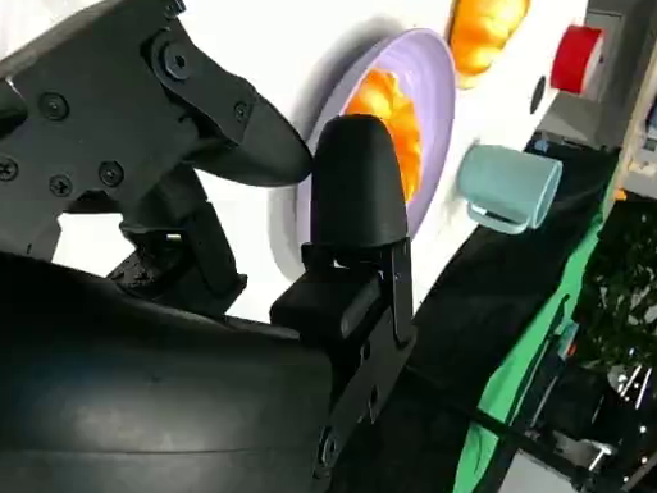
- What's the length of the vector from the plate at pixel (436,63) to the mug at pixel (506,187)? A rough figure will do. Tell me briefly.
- Just about 8 inches.
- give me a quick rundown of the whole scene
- A black two-fingered gripper reaches over a white table toward a purple plate holding an orange-brown, bread-like item. A similar item, a light teal mug and a red and white cylindrical object are also on or near the table. Black and green material and some clutter fill the background, and the view looks rotated sideways.
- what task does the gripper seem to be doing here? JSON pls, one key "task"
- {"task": "picking up or placing a bread roll on a purple plate"}
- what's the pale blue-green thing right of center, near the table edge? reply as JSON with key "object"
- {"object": "mug"}
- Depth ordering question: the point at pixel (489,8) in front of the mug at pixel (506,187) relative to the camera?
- Yes
